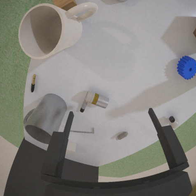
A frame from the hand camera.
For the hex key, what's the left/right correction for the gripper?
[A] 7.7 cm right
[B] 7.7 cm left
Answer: B
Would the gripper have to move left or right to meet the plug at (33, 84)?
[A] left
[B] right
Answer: A
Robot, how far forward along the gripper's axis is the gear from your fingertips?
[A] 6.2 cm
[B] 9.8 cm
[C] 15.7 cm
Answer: A
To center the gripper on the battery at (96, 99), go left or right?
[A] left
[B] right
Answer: A
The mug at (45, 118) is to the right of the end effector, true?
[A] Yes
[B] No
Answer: B
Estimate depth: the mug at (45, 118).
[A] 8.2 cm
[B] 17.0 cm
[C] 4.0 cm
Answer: B
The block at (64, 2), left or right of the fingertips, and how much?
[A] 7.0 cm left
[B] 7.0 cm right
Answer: A
